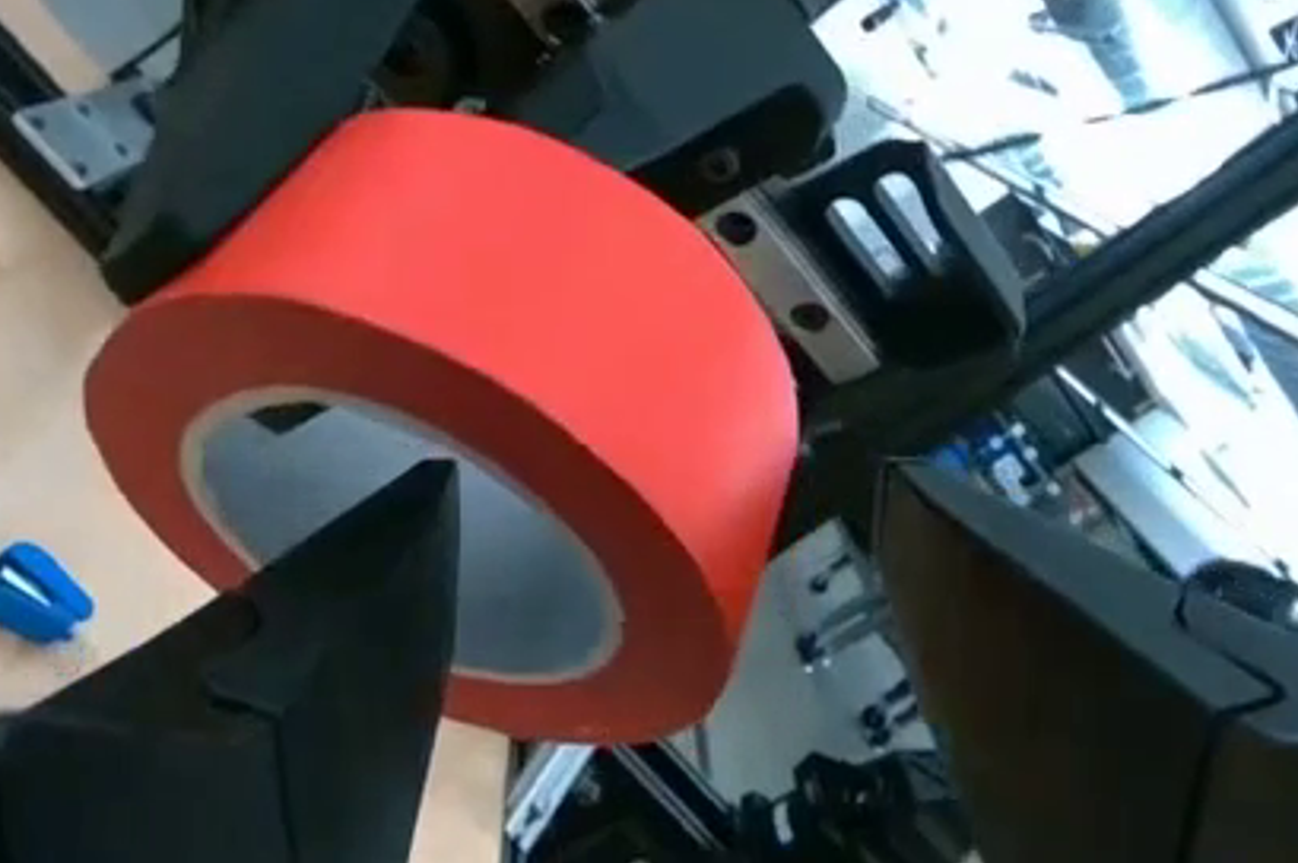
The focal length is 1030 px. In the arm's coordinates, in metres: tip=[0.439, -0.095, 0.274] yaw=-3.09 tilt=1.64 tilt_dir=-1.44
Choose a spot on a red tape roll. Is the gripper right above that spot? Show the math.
Red tape roll: pixel (458, 290)
Spot straight below the gripper: below the picture
Offset right in the picture ≈ -0.034 m
Offset up in the picture ≈ -0.032 m, ignoring height (the point only appears above the landing spot because of the viewpoint)
Picture right, in the arm's axes = (cos(yaw), sin(yaw)) = (cos(-3.09), sin(-3.09)) = (-0.999, -0.052)
Picture up, in the arm's axes = (-sin(yaw), cos(yaw)) = (0.052, -0.999)
Move = offset right × picture right + offset up × picture up = -0.034 × (-0.999, -0.052) + (-0.032) × (0.052, -0.999) = (0.032, 0.034) m
Target = tip + move = (0.439, -0.095) + (0.032, 0.034) = (0.471, -0.061) m
Distance to move = √(0.032² + 0.034²) = 0.047 m
Lined up (within 0.02 m)? 0.047 ≥ 0.02, so no
